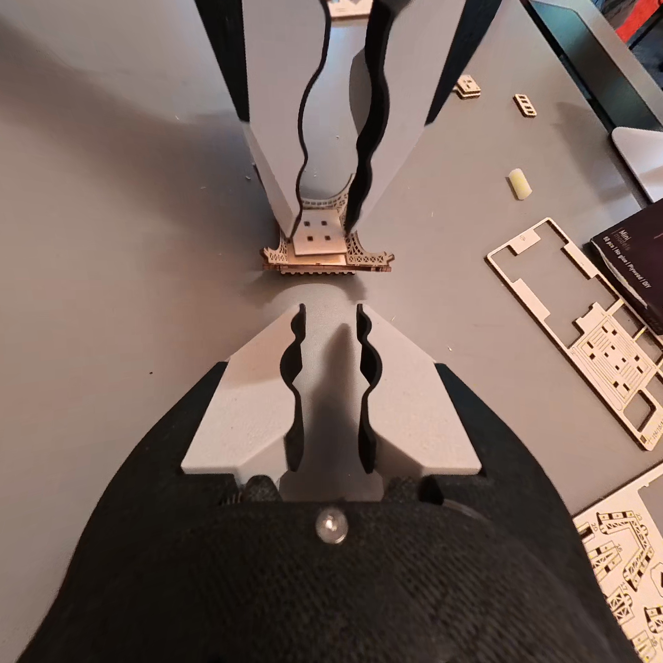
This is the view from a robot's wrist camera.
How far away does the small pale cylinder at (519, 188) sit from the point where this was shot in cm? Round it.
24 centimetres

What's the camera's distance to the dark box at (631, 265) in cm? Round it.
22 centimetres

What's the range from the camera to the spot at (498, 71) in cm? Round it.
31 centimetres

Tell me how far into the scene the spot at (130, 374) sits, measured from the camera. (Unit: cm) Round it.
13 centimetres

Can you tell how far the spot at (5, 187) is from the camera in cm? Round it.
15 centimetres

